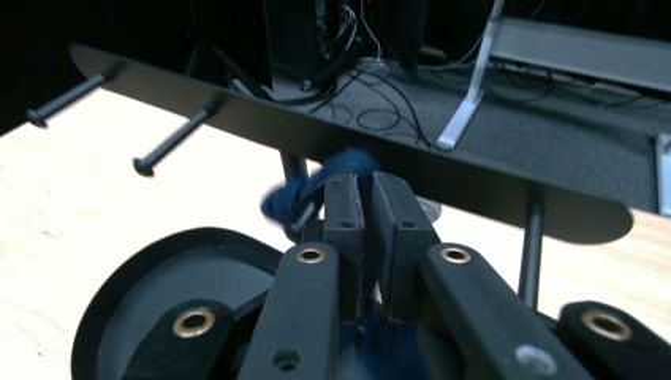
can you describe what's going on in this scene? a dark robot gripper is reaching over a light wooden surface, with a dark blue piece of cloth at its fingertips. a long black bar with rounded ends and several pegs runs across the view, and there's a round black dish to the left. behind it, there are tangled cables on a grey floor.
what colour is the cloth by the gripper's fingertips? dark blue
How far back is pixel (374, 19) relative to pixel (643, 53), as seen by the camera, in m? Approx. 0.59 meters
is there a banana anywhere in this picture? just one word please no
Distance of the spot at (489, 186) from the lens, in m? Approx. 0.11 meters
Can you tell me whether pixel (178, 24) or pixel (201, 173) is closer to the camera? Pixel (201, 173)
